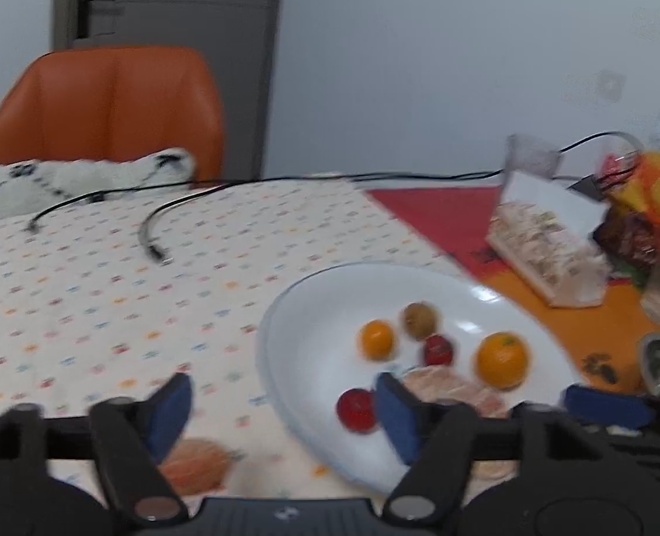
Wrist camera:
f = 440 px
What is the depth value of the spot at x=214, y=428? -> It's roughly 8.7 inches from the lens.
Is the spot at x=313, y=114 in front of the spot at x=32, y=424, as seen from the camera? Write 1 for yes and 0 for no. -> 0
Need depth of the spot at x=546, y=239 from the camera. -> 16.3 inches, roughly.
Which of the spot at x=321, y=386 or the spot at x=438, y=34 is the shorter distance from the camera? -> The spot at x=321, y=386 is nearer.
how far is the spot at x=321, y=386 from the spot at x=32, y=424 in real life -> They're about 7.7 inches apart.
